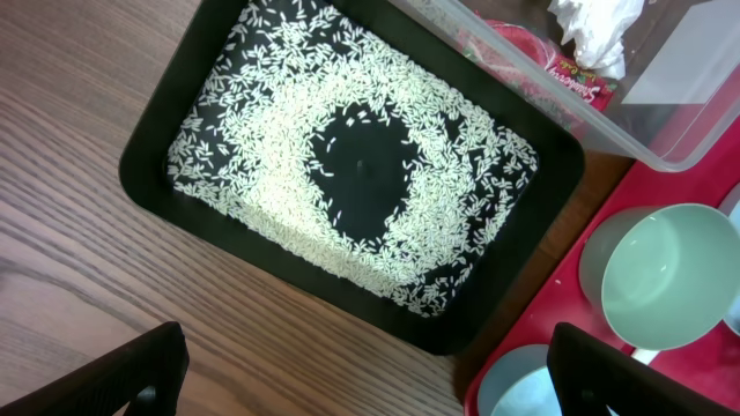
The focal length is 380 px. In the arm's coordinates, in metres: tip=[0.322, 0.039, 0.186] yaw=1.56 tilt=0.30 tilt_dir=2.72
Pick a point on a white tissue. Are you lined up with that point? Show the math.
White tissue: pixel (594, 21)
Spot straight below the gripper: (338, 207)
Gap right in the picture ≈ 0.170 m
Gap up in the picture ≈ 0.132 m
Picture right, in the arm's axes = (cos(yaw), sin(yaw)) = (cos(1.56), sin(1.56)) = (0.011, 1.000)
Picture up, in the arm's axes = (-sin(yaw), cos(yaw)) = (-1.000, 0.011)
Move = gap right × picture right + gap up × picture up = 0.170 × (0.011, 1.000) + 0.132 × (-1.000, 0.011) = (-0.130, 0.171) m
Target = tip + move = (0.322, 0.039) + (-0.130, 0.171) = (0.192, 0.210) m
Distance to move = √((-0.130)² + 0.171²) = 0.215 m
Lined up (within 0.02 m)? 0.215 ≥ 0.02, so no
